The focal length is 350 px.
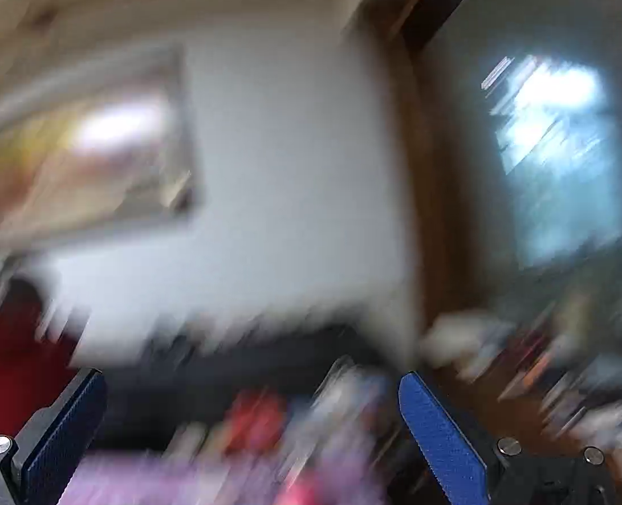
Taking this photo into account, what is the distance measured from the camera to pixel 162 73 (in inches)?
70.83

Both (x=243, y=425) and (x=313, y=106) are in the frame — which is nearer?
(x=243, y=425)

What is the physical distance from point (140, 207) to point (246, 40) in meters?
1.220

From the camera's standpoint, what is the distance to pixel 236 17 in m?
1.863

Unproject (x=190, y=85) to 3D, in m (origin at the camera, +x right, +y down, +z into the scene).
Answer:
(-0.680, -1.004, 1.822)

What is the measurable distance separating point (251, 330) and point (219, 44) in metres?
1.741

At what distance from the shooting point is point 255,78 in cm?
187.4

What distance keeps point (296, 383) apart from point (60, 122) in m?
2.137

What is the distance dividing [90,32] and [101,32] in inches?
2.94

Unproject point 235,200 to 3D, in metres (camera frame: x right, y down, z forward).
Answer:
(-0.408, -0.283, 1.862)

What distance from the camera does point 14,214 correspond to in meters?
1.658

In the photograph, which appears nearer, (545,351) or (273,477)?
(273,477)

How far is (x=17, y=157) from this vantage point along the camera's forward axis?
1.654m

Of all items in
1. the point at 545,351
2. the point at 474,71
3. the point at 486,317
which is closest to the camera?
the point at 545,351

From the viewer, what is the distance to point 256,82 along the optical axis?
187.4 cm

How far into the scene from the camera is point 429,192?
1.502 m

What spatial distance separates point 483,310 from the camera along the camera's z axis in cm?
145.8

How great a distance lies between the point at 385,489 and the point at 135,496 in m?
0.665

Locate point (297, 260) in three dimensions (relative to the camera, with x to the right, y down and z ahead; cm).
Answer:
(-7.4, 4.2, 191.3)

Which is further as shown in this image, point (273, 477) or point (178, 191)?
point (178, 191)

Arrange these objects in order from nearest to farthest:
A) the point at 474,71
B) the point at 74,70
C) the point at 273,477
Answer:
the point at 273,477
the point at 474,71
the point at 74,70

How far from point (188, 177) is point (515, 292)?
1704 millimetres

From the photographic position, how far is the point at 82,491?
674 millimetres
